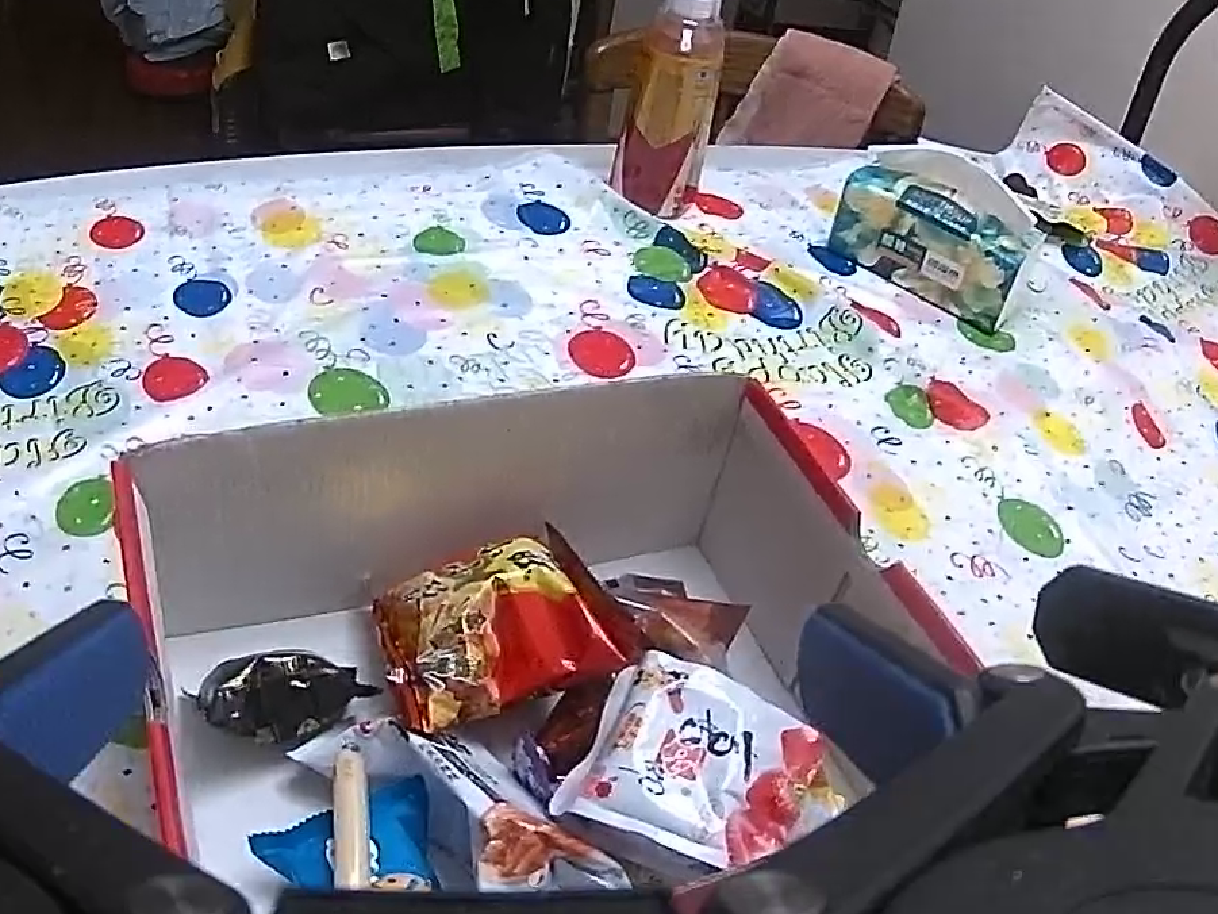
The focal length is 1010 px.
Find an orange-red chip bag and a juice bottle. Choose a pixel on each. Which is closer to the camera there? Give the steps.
Orange-red chip bag: pixel (488, 629), depth ≈ 37.9 cm
Juice bottle: pixel (684, 50), depth ≈ 72.8 cm
Comparison: 37.9 < 72.8
Closer to the camera: orange-red chip bag
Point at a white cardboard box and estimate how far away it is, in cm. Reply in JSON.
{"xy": [264, 538], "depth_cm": 40.9}
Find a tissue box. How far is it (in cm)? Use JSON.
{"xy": [923, 221], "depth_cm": 72.2}
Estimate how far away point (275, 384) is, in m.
0.576
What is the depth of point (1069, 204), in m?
0.911
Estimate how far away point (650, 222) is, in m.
0.765
